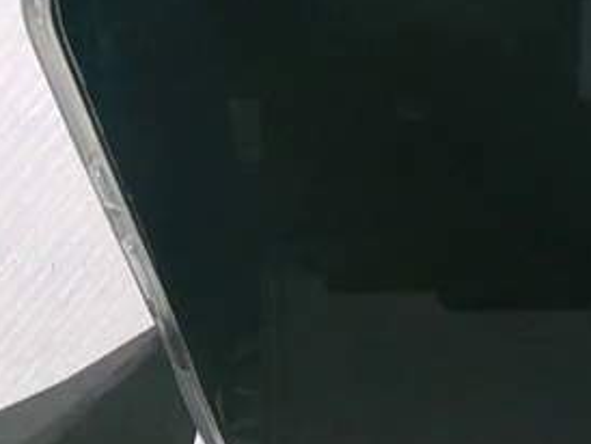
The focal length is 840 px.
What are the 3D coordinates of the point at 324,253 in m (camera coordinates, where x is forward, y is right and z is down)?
(0.122, 0.004, 0.005)

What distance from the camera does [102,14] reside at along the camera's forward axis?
0.107m

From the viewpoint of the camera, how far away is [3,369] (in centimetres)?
27.0

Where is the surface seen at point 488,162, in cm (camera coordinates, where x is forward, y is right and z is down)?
(11.1, 2.6, -0.8)

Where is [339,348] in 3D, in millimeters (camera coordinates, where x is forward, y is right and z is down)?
(131, 7, 20)

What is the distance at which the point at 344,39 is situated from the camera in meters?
0.105

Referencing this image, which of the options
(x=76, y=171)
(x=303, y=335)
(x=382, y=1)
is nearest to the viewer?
(x=382, y=1)

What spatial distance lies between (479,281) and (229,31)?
0.163 feet

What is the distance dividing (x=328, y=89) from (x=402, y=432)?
0.061 meters

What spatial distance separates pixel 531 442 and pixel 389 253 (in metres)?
0.045

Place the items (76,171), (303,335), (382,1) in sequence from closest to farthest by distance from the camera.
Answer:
1. (382,1)
2. (303,335)
3. (76,171)

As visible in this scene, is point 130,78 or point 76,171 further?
point 76,171

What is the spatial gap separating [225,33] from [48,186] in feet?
0.565

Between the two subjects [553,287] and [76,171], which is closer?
[553,287]

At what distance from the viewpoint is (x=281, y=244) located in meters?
0.122

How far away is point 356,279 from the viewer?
0.123 m

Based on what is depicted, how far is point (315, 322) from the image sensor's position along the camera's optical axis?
128 millimetres

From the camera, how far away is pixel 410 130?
0.110m

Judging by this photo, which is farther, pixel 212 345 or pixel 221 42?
pixel 212 345

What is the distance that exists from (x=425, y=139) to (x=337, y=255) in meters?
0.022

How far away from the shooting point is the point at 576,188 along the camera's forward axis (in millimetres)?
111

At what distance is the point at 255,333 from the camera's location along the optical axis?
0.130 m

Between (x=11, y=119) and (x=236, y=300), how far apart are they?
6.48 inches
